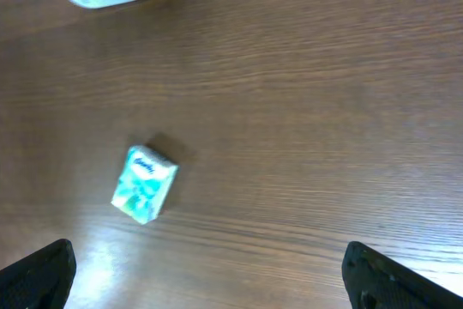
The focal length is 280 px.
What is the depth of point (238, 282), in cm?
31.0
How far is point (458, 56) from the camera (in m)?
0.22
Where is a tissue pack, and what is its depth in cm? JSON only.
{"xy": [146, 178], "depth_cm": 30.2}
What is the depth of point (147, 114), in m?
0.33
